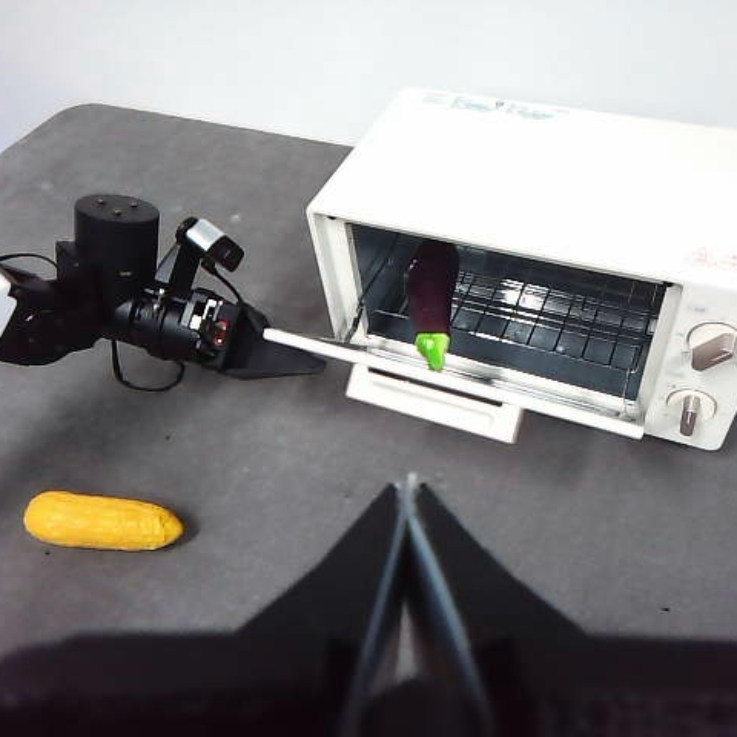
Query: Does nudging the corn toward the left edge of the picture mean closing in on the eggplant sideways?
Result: no
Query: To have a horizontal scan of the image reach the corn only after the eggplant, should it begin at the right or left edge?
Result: right
